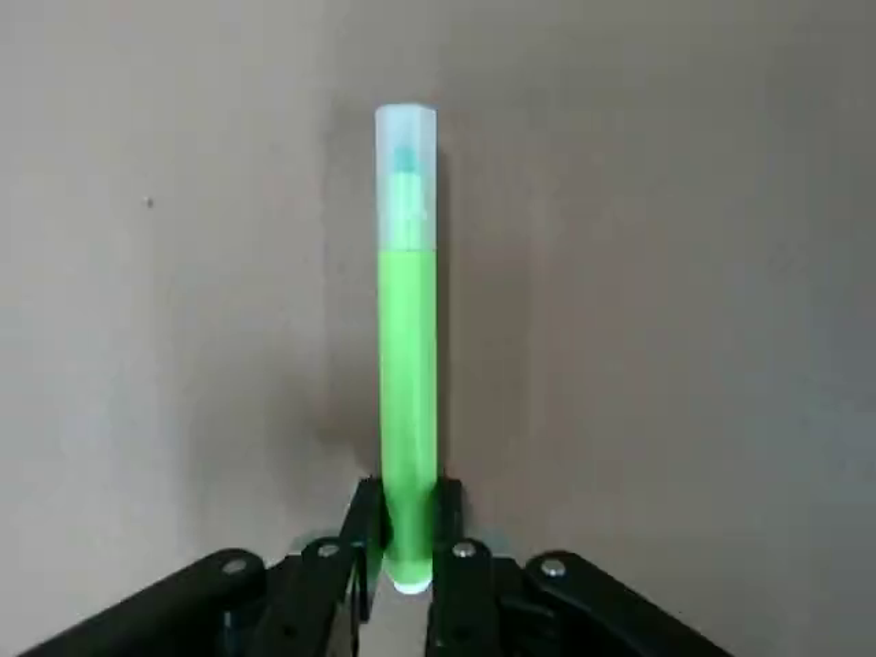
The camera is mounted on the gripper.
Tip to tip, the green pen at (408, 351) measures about 13 cm.
